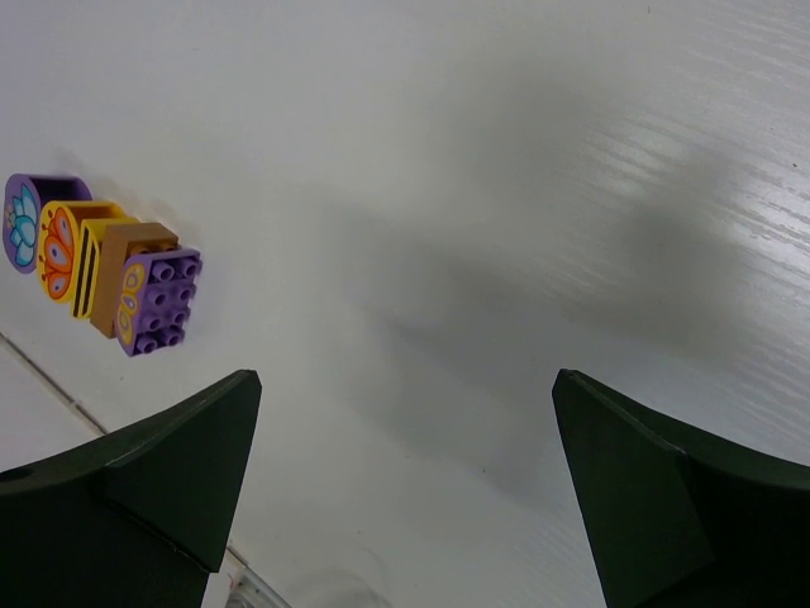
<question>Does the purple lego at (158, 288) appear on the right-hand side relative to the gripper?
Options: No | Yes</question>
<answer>No</answer>
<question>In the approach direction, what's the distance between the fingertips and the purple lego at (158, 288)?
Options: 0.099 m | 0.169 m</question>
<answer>0.099 m</answer>
